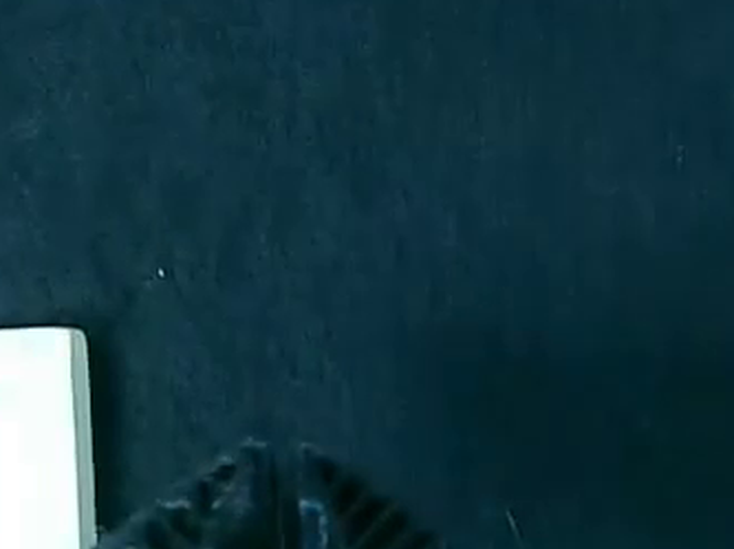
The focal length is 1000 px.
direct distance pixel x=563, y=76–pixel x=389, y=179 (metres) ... 0.034
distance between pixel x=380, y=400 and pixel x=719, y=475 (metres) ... 0.057
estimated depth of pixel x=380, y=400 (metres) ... 0.166
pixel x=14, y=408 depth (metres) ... 0.165
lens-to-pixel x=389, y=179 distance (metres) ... 0.169
